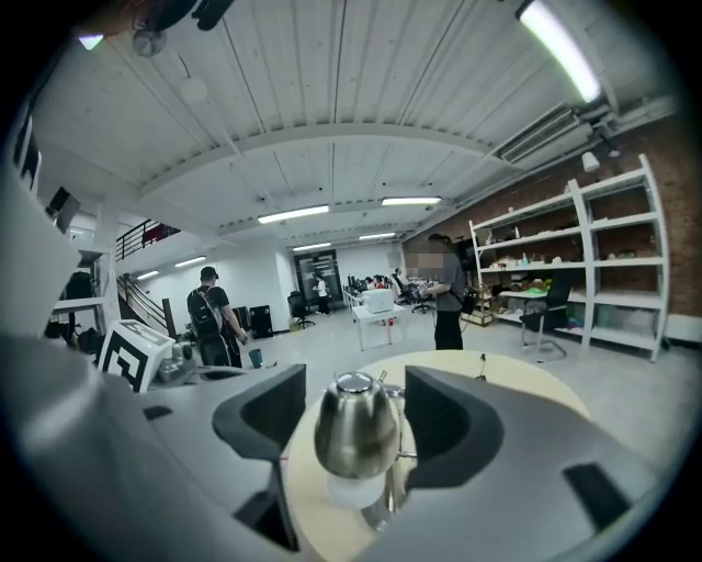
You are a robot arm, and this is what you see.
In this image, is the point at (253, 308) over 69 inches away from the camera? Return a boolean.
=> True
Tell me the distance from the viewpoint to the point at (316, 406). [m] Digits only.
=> 0.563
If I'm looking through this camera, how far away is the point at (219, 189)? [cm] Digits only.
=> 181.9
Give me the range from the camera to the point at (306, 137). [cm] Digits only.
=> 127.7
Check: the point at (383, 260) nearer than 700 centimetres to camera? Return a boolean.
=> True
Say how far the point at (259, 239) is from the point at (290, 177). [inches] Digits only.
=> 109.3
